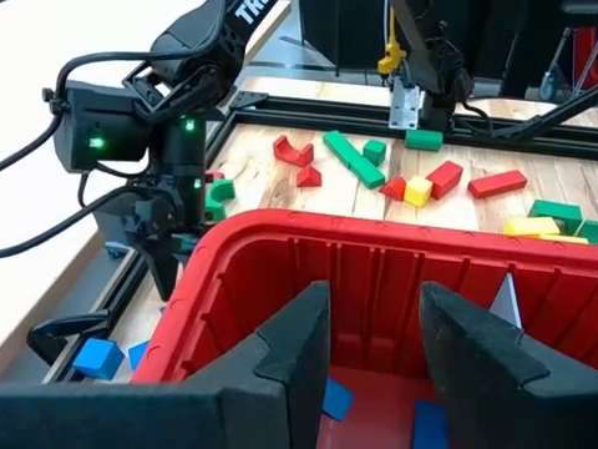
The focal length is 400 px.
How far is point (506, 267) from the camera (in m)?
0.287
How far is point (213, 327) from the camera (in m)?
0.266
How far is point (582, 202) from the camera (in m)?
0.612
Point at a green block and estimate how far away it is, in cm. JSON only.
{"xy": [566, 212], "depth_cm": 55.9}
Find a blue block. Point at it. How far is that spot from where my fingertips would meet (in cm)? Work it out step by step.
Where the fingertips would meet: pixel (375, 298), depth ≈ 11.0 cm
Blue block: pixel (99, 361), depth ≈ 40.1 cm
Forward = object depth - fingertip depth = 40.1 - 11.0 = 29.1 cm
Right of the fingertips ≈ -25.0 cm
Down from the fingertips ≈ 11.4 cm
Distance = sqrt(forward^2 + right^2 + down^2) = sqrt(29.1^2 + (-25.0)^2 + 11.4^2) = 40.0 cm
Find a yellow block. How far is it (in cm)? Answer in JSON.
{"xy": [419, 185], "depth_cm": 59.3}
